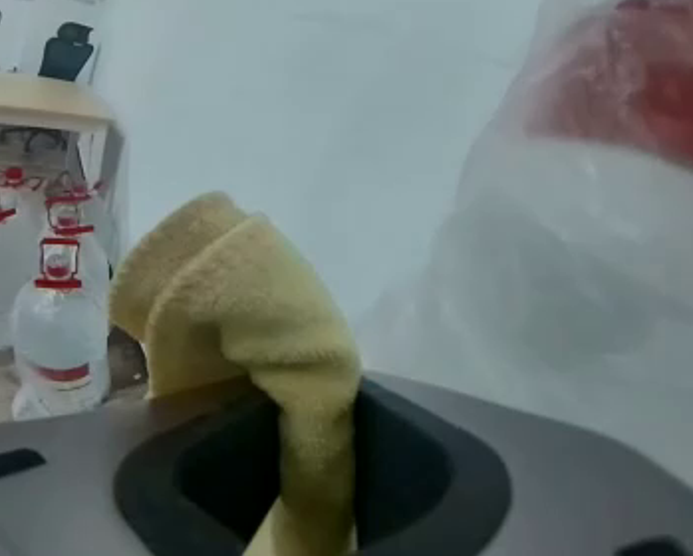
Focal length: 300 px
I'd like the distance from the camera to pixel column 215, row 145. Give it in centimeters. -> roughly 55 cm
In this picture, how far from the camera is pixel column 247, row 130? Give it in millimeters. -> roughly 488 mm
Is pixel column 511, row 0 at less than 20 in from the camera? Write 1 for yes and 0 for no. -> 1
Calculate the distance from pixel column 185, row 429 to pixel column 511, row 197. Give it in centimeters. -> roughly 29 cm
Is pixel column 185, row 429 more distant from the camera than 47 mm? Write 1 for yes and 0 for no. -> 1
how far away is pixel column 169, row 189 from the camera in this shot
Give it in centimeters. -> roughly 69 cm
